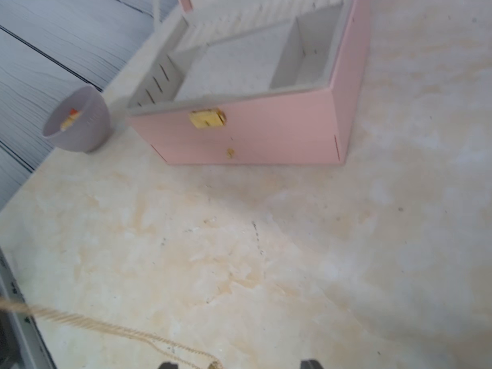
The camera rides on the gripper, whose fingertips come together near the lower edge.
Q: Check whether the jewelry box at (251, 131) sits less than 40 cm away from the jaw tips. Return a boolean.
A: True
